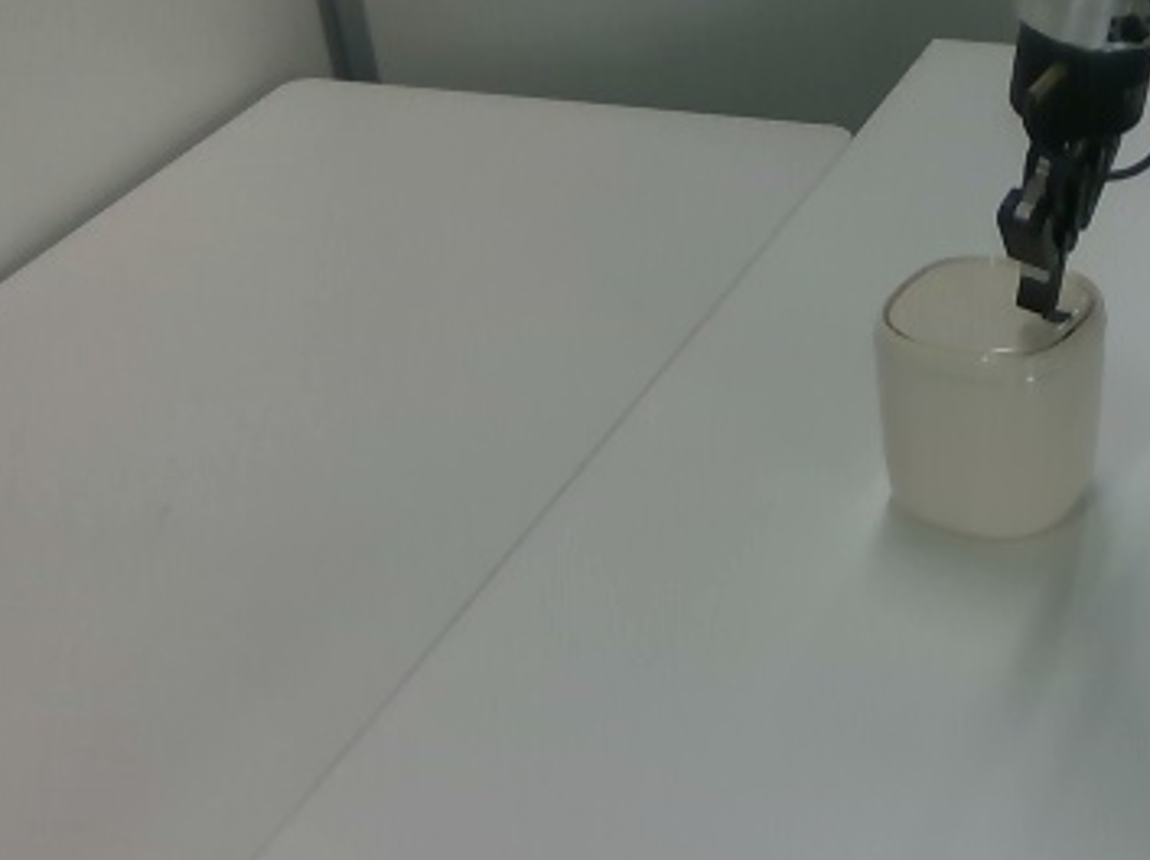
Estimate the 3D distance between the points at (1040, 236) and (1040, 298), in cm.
7.7
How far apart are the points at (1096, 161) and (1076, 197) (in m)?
0.03
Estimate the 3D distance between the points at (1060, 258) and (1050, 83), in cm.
11.8
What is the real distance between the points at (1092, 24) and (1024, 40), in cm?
5.0
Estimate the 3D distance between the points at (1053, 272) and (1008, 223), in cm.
7.5
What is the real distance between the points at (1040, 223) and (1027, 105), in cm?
6.2
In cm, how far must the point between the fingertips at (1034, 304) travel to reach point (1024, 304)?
1.4
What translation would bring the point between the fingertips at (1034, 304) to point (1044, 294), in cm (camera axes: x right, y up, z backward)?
0.4, 0.3, 1.9
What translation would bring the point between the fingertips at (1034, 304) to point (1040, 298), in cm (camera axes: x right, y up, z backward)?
0.1, 0.1, 2.1
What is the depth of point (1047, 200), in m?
1.09
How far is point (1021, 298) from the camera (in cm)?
115.2
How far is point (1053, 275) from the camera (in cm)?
114.2
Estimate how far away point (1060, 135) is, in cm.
105.6
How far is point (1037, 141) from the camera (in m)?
1.06
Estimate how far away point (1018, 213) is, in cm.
106.8
